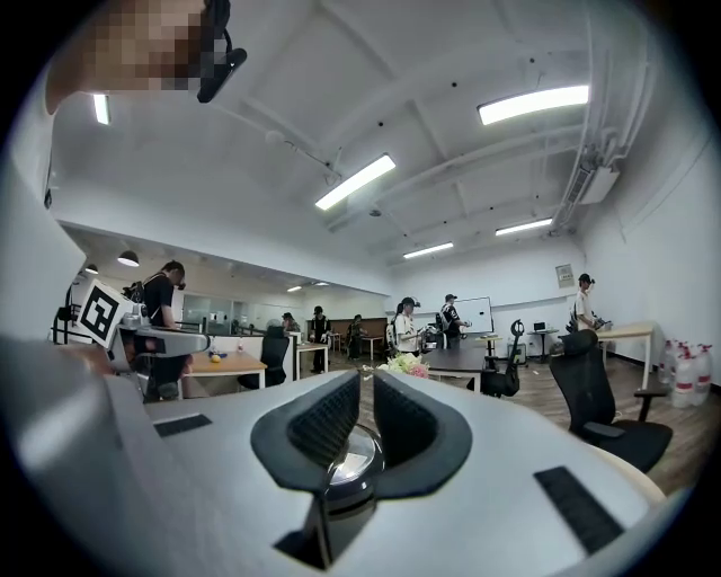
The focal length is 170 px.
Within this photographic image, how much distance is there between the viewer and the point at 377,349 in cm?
608.7

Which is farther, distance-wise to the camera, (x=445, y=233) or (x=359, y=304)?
(x=359, y=304)

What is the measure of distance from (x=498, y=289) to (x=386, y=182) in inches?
152.70

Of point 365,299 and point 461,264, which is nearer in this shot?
point 461,264

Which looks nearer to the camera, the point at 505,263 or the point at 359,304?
the point at 505,263

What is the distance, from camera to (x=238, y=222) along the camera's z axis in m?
2.441

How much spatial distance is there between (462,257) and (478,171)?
291.4 cm

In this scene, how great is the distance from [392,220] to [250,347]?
12.300ft

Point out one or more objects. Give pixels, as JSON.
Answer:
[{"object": "shiny lid", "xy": [348, 459]}]

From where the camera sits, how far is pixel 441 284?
16.062ft

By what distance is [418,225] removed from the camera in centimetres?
402.3

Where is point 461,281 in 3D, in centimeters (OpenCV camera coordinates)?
(283.4, -18.7, 451.6)

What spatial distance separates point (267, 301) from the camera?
5.124 meters

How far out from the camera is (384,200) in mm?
3152

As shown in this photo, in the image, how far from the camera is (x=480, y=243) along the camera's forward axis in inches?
158.45

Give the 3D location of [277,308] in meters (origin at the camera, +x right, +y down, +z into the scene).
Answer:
(-2.869, 0.690, 5.307)

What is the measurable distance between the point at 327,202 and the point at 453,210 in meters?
2.795

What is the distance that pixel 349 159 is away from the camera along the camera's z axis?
2.392 metres
